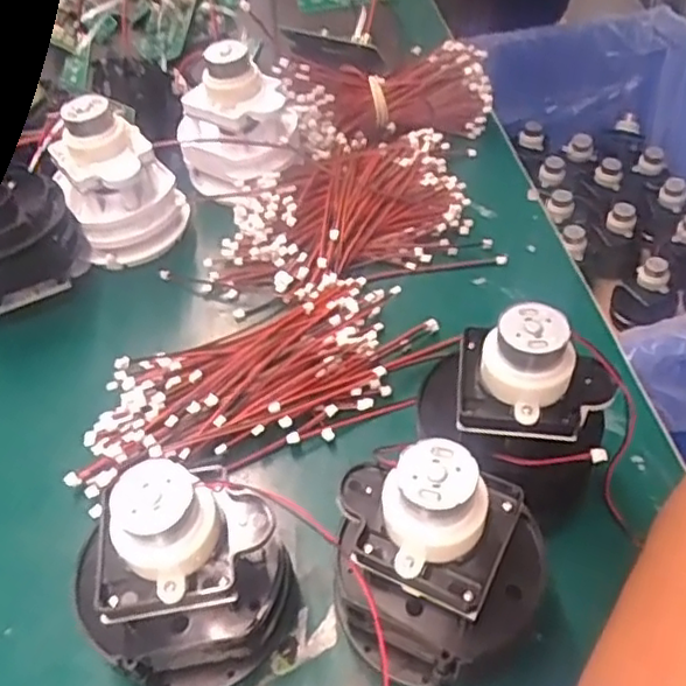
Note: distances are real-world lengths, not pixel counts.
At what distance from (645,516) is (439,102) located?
0.28m

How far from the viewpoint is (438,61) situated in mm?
453

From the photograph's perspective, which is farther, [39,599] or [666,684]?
[39,599]

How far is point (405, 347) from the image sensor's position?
34.9 cm

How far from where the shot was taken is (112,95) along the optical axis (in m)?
0.41

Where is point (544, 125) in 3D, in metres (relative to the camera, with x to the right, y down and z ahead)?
(0.276, -0.298, 0.993)

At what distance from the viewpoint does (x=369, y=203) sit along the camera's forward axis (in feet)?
1.29

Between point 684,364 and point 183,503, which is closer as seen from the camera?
point 183,503

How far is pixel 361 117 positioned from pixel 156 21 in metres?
0.23

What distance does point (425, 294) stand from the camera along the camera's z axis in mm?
370

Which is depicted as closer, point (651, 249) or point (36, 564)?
point (36, 564)

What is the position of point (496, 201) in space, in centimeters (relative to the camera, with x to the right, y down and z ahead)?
(8.9, -8.2, 42.0)

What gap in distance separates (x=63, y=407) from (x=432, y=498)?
21.4 centimetres

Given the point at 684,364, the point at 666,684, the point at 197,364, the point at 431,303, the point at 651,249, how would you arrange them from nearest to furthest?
the point at 666,684
the point at 197,364
the point at 431,303
the point at 684,364
the point at 651,249

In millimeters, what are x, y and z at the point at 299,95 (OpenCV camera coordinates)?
(-26, -149, 437)

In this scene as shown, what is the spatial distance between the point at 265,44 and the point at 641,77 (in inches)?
23.93

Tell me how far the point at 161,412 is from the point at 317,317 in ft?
0.29

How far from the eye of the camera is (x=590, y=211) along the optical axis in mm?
883

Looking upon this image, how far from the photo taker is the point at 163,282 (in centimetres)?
39.5

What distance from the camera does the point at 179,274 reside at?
1.294ft

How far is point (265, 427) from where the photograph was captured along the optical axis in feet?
1.02

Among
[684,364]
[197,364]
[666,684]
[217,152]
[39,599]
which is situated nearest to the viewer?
[666,684]

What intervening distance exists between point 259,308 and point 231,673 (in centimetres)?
18.5
